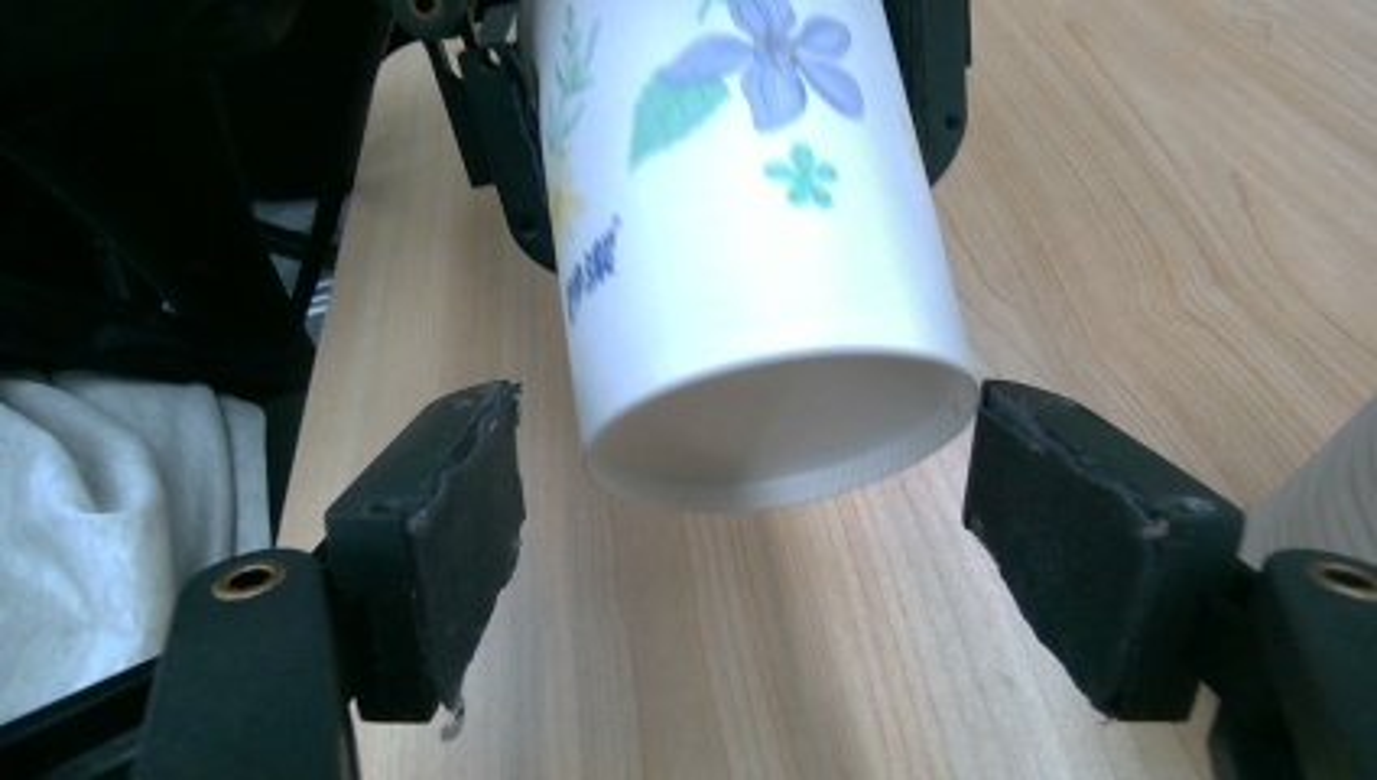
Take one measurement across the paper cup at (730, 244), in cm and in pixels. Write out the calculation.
Actual span ≈ 5.1 cm
Endpoints: (561, 268), (934, 216)
Apparent span = sqrt((934 - 561)^2 + (268 - 216)^2) = 377 px
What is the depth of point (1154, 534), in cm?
6.4
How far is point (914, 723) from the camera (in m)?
0.17
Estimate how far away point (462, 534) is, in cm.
7.6
